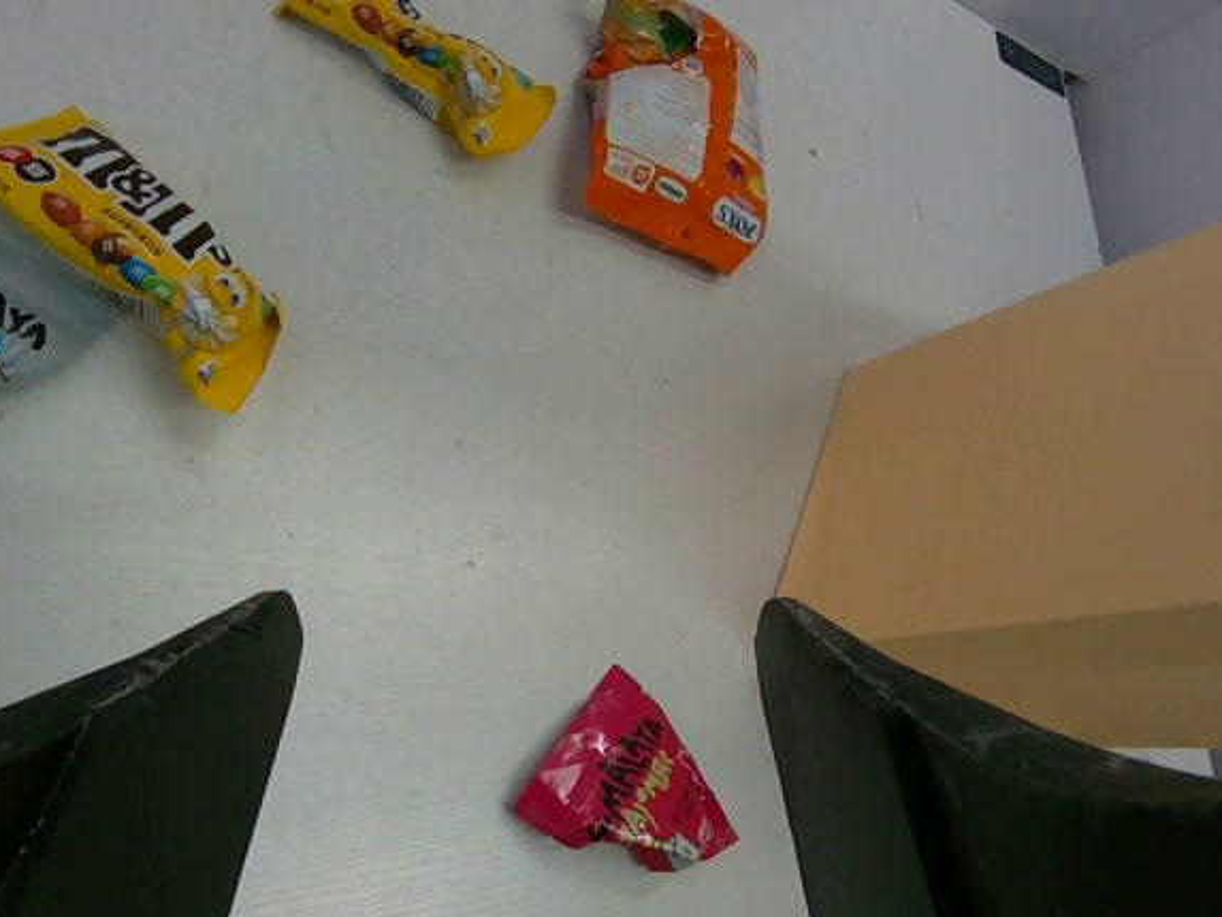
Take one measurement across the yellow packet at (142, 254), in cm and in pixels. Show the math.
Physical span ≈ 12.3 cm
Opposite edges: (2, 128), (265, 365)
Apparent span = √((265 − 2)² + (365 − 128)²) = 354 px
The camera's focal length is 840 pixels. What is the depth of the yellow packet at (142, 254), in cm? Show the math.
Depth = focal length × physical span ÷ apparent span = 840 × 12.3 ÷ 354 = 29.2 cm
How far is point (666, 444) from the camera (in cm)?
44.8
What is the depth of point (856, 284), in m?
0.564
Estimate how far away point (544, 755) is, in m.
0.375
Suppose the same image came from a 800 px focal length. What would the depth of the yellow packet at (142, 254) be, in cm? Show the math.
Depth = focal length × physical span ÷ apparent span = 800 × 12.3 ÷ 354 = 27.8 cm
